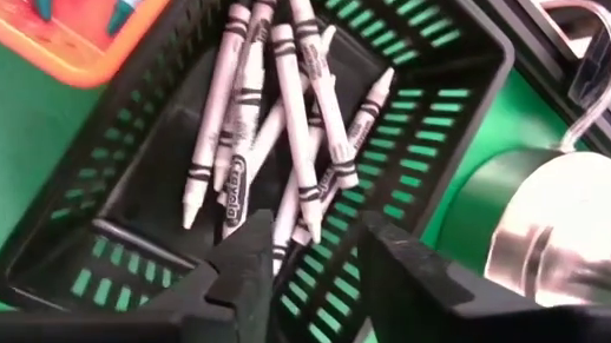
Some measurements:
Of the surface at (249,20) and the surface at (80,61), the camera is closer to the surface at (80,61).
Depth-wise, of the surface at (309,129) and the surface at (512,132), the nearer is the surface at (309,129).
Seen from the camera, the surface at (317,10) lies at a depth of 17 centimetres.
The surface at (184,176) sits 16 centimetres from the camera.
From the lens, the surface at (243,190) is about 16 centimetres away.
